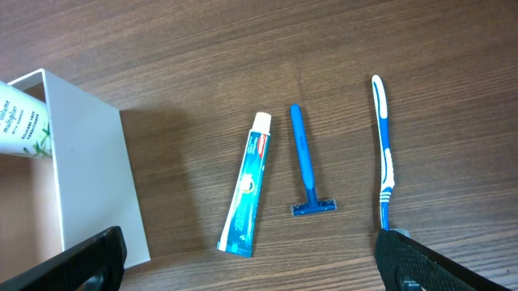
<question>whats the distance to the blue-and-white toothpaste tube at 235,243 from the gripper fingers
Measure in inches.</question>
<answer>Estimated at 6.9 in.</answer>
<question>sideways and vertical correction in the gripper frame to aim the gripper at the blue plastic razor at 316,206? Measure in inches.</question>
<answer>Shift 2.2 in right and 3.3 in down.</answer>
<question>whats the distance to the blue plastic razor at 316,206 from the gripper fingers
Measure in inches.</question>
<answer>Estimated at 6.5 in.</answer>
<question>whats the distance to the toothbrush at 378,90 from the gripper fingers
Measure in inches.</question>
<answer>Estimated at 9.1 in.</answer>
